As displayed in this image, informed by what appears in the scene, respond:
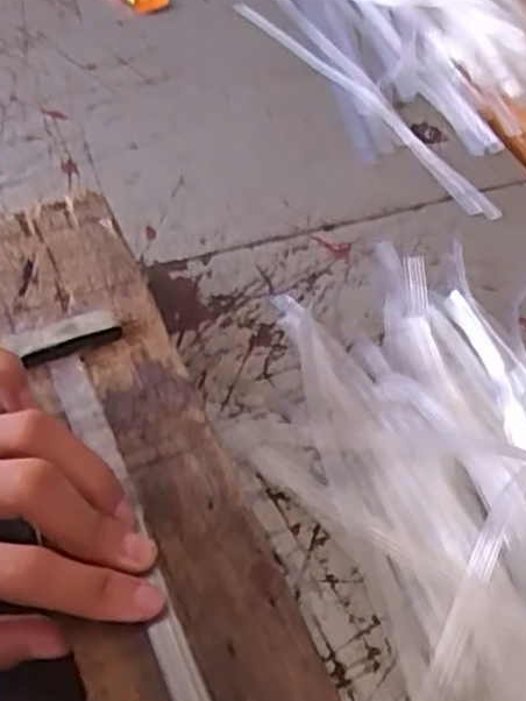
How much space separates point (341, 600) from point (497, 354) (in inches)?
5.59

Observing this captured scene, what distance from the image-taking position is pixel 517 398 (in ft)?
1.18

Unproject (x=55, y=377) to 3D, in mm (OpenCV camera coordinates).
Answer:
(-75, 10, 298)

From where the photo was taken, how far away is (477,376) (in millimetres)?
371

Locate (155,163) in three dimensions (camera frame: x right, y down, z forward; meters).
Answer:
(-0.058, -0.102, 0.450)

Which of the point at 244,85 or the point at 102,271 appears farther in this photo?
the point at 244,85

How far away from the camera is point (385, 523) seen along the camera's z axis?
315 millimetres

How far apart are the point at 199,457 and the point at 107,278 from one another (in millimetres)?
91

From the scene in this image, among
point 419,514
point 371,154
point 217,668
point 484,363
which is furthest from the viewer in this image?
point 371,154

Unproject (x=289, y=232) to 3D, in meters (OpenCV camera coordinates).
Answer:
(0.014, -0.062, 0.423)

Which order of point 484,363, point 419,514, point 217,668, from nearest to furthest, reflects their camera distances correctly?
point 217,668, point 419,514, point 484,363

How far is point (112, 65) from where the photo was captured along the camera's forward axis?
0.50 m

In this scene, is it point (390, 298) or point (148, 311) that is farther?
point (390, 298)

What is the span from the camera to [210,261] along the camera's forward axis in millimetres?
404

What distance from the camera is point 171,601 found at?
249 millimetres

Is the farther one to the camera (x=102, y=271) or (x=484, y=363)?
(x=484, y=363)

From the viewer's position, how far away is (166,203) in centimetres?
43.1

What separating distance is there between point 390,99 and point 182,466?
1.070 ft

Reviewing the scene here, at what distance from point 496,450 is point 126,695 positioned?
163 millimetres

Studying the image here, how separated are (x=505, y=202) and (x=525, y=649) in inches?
10.66

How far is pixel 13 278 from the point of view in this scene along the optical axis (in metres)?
0.33

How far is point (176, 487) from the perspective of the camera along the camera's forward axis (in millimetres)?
273

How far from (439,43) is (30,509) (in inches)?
16.70
